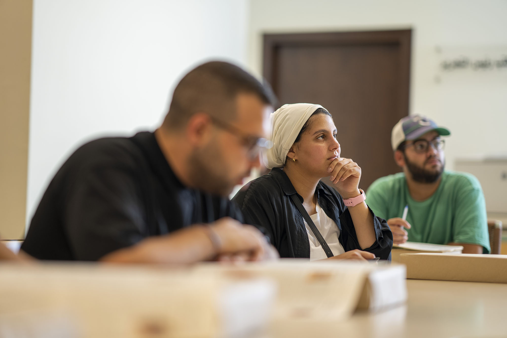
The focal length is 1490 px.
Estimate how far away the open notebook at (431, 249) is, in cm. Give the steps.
Opposite edges: (391, 256), (462, 246)
Physical size ≈ 26.7 cm
Size in pixels = √((462 - 391)² + (256 - 246)²) = 72 px
Distance from the camera = focal length × physical size / size in pixels = 1490 × 26.7 / 72 = 552.5 cm
